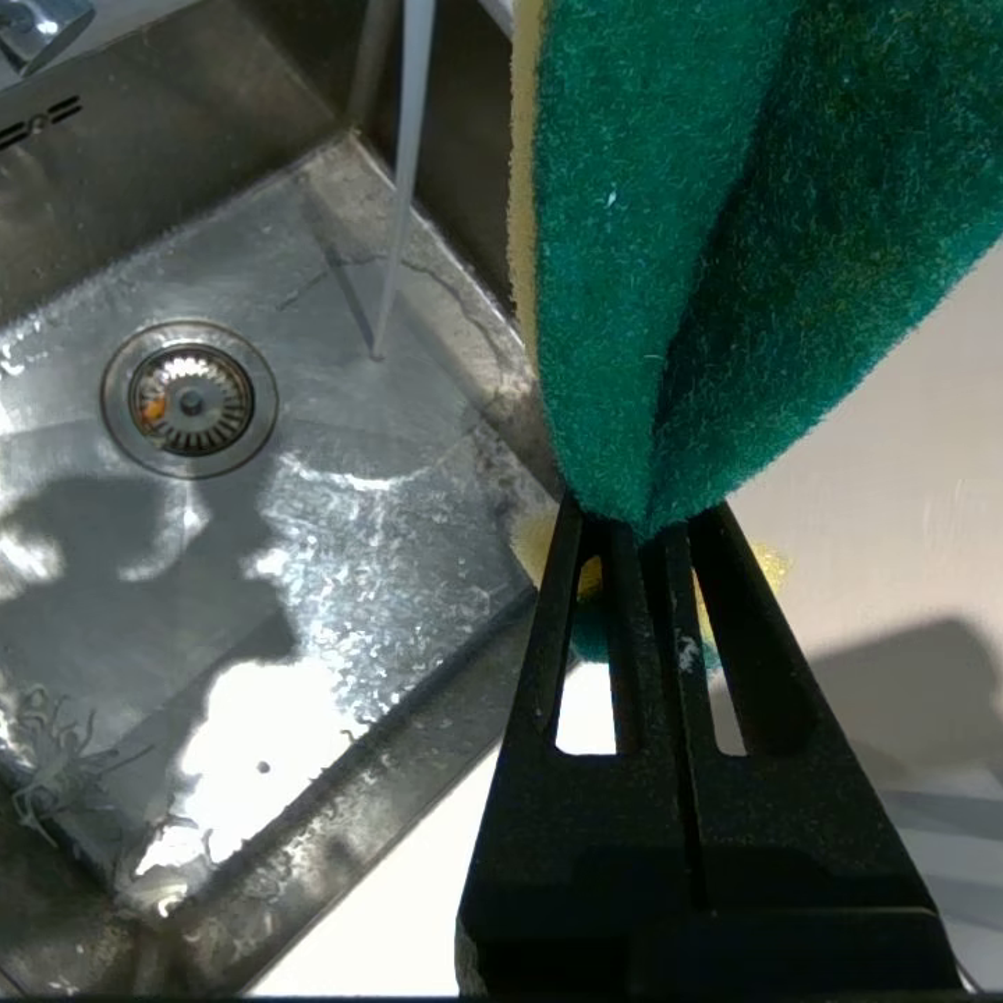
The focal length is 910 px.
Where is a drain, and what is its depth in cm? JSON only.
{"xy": [191, 401], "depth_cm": 63.0}
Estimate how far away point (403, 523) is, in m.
0.660
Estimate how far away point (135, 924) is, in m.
0.538
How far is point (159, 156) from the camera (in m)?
0.564
